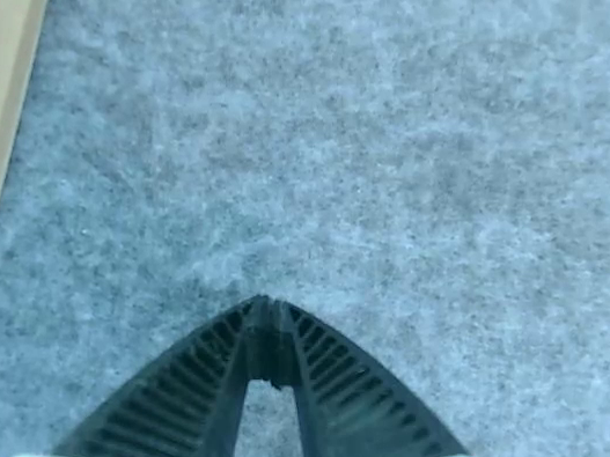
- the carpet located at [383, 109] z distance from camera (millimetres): 144
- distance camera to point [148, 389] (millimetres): 94
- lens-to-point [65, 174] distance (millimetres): 139
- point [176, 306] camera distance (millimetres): 135
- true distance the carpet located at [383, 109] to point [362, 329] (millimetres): 60
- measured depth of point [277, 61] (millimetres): 144
